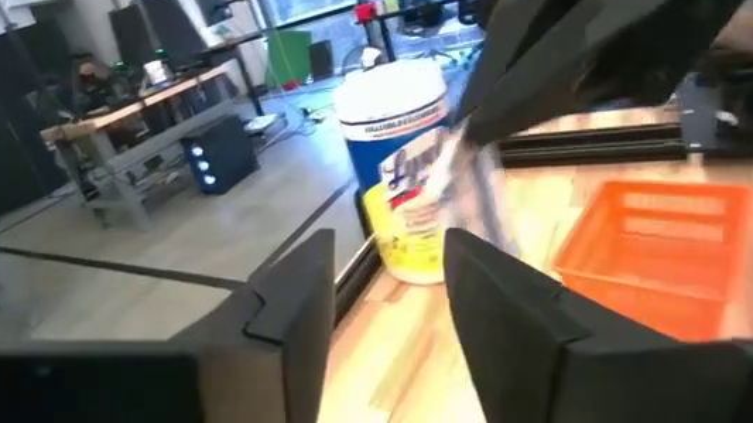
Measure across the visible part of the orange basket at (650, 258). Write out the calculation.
Actual size ~ 13.0 cm
Edges: (590, 206), (742, 277)
Apparent size = sqrt((742 - 590)**2 + (277 - 206)**2) = 168 px
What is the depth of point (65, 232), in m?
4.037
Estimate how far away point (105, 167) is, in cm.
327.2
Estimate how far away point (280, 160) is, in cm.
416.8
